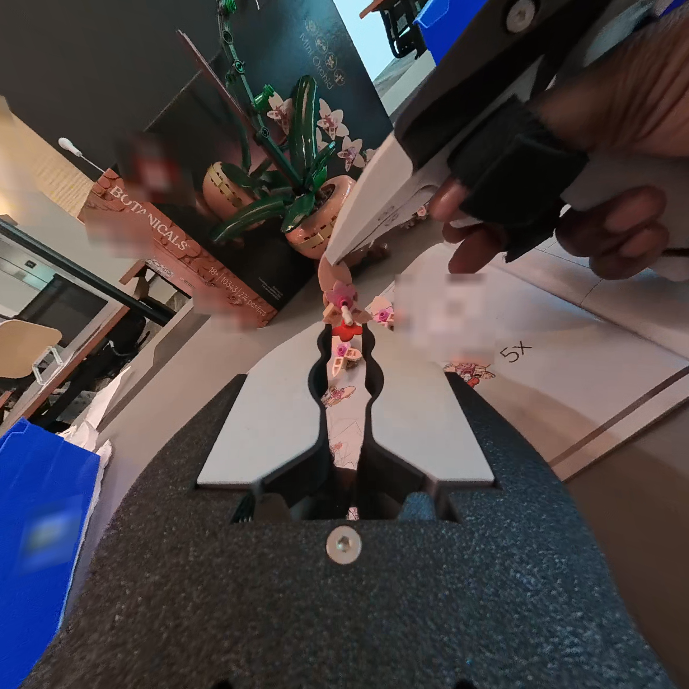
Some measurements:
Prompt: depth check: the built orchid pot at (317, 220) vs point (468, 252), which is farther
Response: built orchid pot at (317, 220)

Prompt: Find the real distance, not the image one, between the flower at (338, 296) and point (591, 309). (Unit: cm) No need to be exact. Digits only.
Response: 13

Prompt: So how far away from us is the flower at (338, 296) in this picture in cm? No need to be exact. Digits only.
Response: 14

